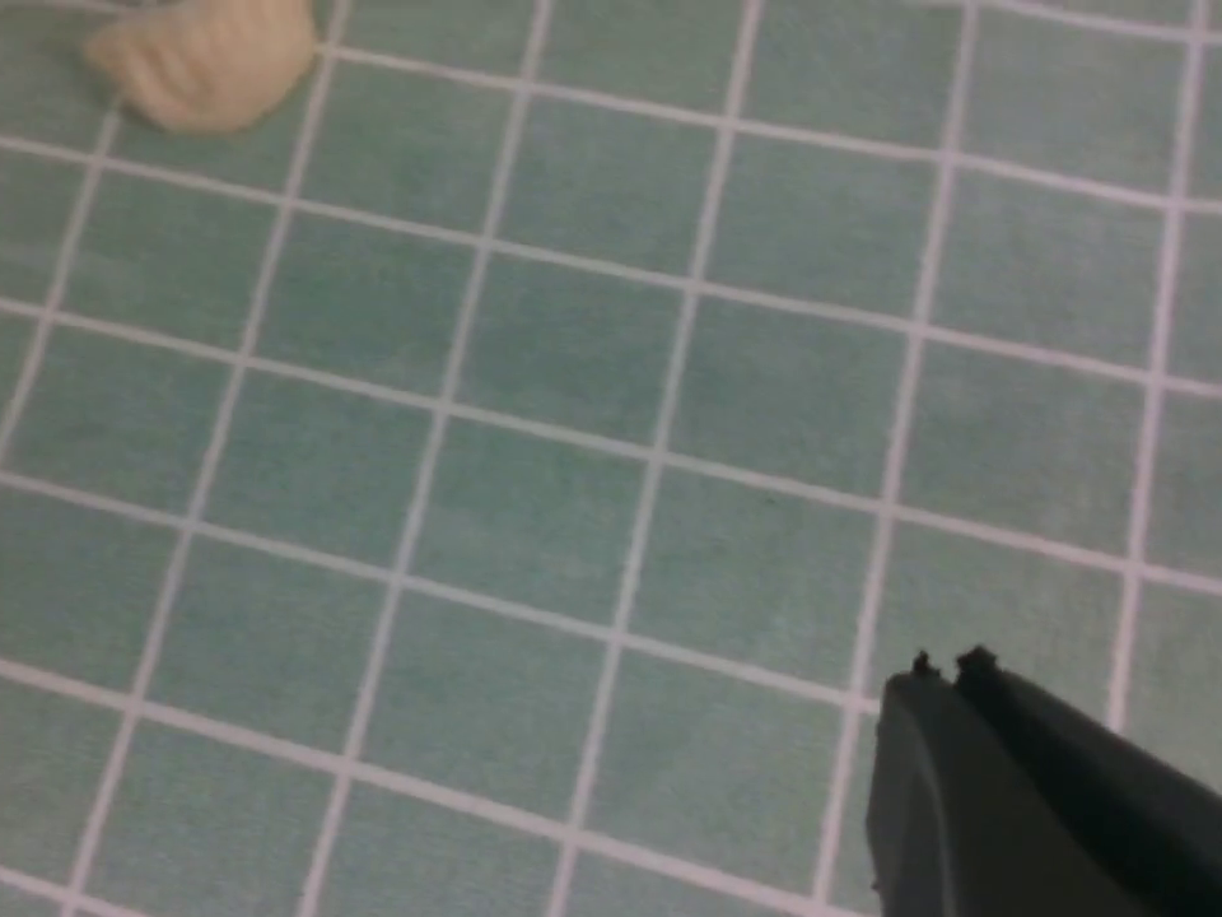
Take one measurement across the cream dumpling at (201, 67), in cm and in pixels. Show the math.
Real span ≈ 5.1 cm
Endpoints: (92, 67), (312, 67)
Span in the image = 312 − 92 = 220 px
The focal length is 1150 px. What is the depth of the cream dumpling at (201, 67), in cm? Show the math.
Distance from the camera = focal length × real span / span in the image = 1150 × 5.1 / 220 = 26.7 cm
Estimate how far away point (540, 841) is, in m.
0.236
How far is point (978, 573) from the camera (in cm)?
23.8
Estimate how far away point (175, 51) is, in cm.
26.3
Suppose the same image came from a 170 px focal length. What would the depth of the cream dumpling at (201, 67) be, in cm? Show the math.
Distance from the camera = focal length × real span / span in the image = 170 × 5.1 / 220 = 3.9 cm
